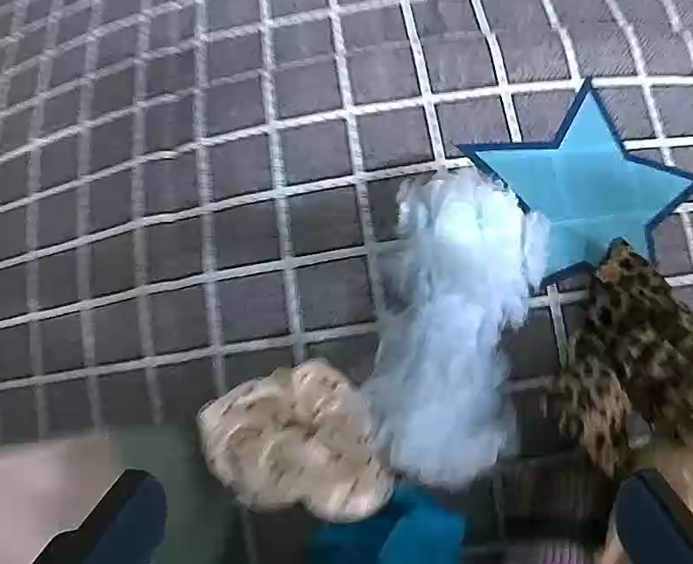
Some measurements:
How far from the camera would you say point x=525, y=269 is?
Approx. 22.6 cm.

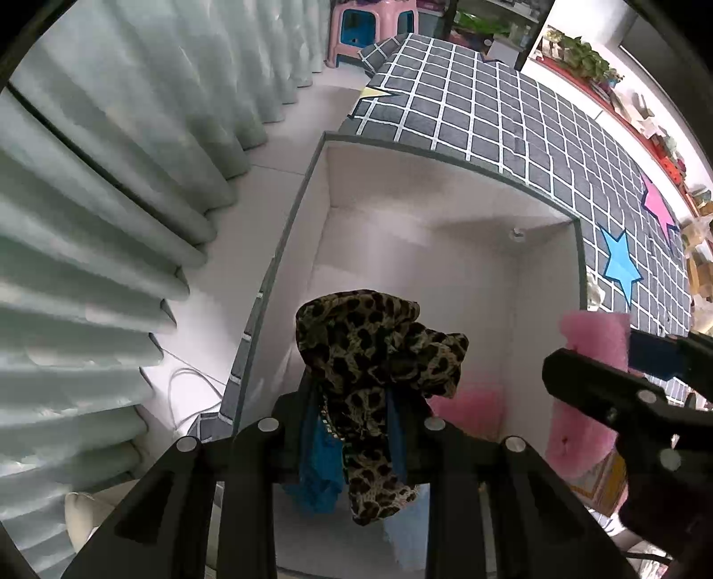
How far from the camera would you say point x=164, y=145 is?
Approx. 47.0 cm.

